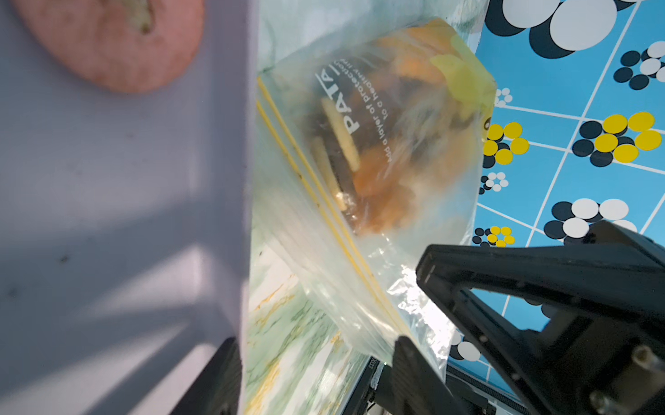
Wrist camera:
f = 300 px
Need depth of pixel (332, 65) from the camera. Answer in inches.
4.6 in
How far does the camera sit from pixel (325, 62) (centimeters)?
11.6 cm
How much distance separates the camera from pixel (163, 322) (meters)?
0.087 m
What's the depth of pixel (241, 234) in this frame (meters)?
0.089 m
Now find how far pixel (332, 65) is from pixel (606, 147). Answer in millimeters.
600 mm
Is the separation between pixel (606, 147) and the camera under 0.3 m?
no
